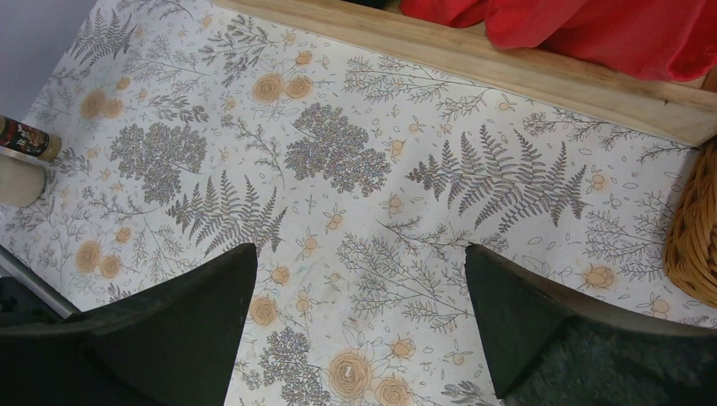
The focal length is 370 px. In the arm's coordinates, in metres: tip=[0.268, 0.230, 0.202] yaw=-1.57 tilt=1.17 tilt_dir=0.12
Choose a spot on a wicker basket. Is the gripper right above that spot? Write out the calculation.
Wicker basket: at (691, 245)
Going straight down, the gripper lands at: (421, 283)
Offset right in the picture: about 0.182 m
Offset up in the picture: about 0.017 m
Picture right, in the arm's axes = (cos(yaw), sin(yaw)) = (cos(-1.57), sin(-1.57)) = (0.001, -1.000)
Picture up, in the arm's axes = (-sin(yaw), cos(yaw)) = (1.000, 0.001)
Move = offset right * picture right + offset up * picture up = 0.182 * (0.001, -1.000) + 0.017 * (1.000, 0.001) = (0.017, -0.182) m
Target = tip + move = (0.268, 0.230) + (0.017, -0.182) = (0.285, 0.048) m
Distance to move = sqrt(0.017^2 + (-0.182)^2) = 0.183 m
Lined up (within 0.02 m)? 0.183 >= 0.02, so no
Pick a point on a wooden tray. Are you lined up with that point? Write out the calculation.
Wooden tray: at (665, 109)
Going straight down, the gripper lands at: (421, 283)
Offset right in the picture: about 0.194 m
Offset up in the picture: about 0.123 m
Picture right, in the arm's axes = (cos(yaw), sin(yaw)) = (cos(-1.57), sin(-1.57)) = (0.001, -1.000)
Picture up, in the arm's axes = (-sin(yaw), cos(yaw)) = (1.000, 0.001)
Move = offset right * picture right + offset up * picture up = 0.194 * (0.001, -1.000) + 0.123 * (1.000, 0.001) = (0.123, -0.194) m
Target = tip + move = (0.268, 0.230) + (0.123, -0.194) = (0.391, 0.036) m
Distance to move = sqrt(0.123^2 + (-0.194)^2) = 0.230 m
Lined up (within 0.02 m)? 0.230 >= 0.02, so no
